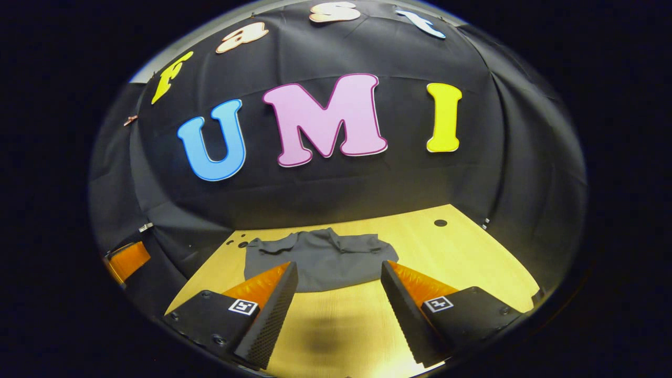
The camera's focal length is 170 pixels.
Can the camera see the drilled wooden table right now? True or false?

true

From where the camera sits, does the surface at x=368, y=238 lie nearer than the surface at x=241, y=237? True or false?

true

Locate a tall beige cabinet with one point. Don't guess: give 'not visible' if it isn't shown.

not visible

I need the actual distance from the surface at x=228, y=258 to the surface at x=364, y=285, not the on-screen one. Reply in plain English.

roughly 0.525 m

